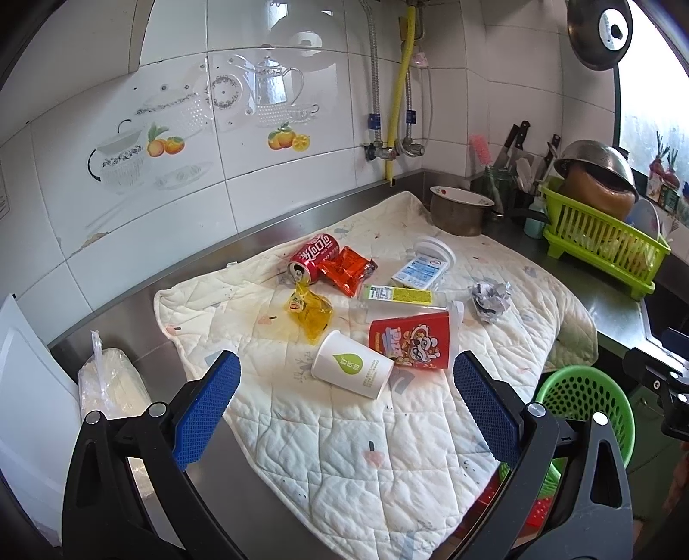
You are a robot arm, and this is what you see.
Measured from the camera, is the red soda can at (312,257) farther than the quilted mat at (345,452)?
yes
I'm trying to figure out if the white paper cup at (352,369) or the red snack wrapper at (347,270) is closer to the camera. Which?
the white paper cup
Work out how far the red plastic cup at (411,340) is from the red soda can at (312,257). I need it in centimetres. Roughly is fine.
25 cm
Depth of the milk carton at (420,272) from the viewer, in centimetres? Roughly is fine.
46 cm
